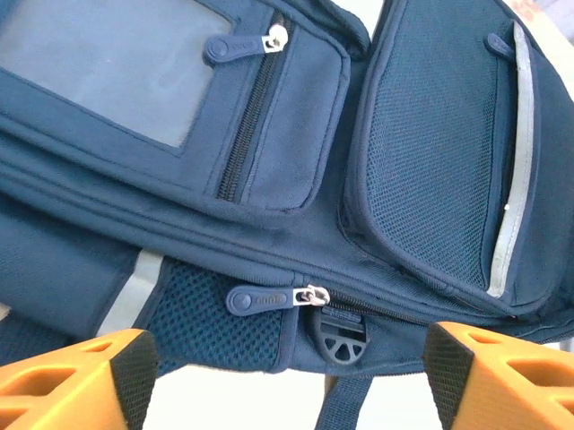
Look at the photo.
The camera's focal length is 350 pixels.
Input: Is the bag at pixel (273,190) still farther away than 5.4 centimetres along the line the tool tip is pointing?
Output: yes
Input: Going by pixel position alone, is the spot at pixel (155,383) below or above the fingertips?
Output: below
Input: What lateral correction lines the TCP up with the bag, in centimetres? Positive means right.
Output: -0.6
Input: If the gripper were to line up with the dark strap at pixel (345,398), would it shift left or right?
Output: right
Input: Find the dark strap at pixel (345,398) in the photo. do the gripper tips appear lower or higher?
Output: higher
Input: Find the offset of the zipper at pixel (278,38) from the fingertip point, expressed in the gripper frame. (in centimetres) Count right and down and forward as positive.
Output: (-0.4, -7.4, 12.8)
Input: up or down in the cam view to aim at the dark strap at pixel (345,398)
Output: down
